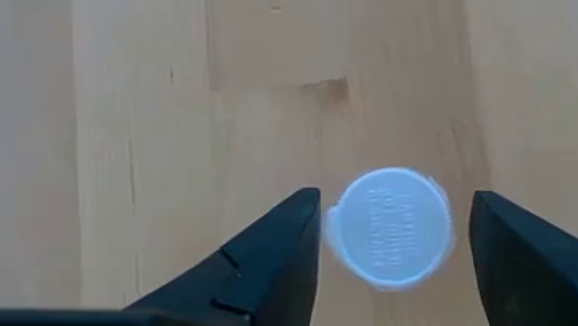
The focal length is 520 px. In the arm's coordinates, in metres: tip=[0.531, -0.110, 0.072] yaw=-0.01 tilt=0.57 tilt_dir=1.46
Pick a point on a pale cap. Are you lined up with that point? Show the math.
Pale cap: pixel (389, 226)
Spot straight below the gripper: (390, 217)
Error right in the image ≈ 0.000 m
Error up in the image ≈ -0.002 m
Image right, in the arm's axes = (cos(yaw), sin(yaw)) = (cos(-0.01), sin(-0.01)) = (1.000, -0.010)
Image up, in the arm's axes = (-sin(yaw), cos(yaw)) = (0.010, 1.000)
Move = error right * image right + error up * image up = 0.000 * (1.000, -0.010) + (-0.002) * (0.010, 1.000) = (0.000, -0.002) m
Goal = tip + move = (0.531, -0.110) + (0.000, -0.002) = (0.531, -0.112) m
Distance to move = sqrt(0.000^2 + (-0.002)^2) = 0.002 m
Lined up (within 0.02 m)? 0.002 < 0.02, so yes
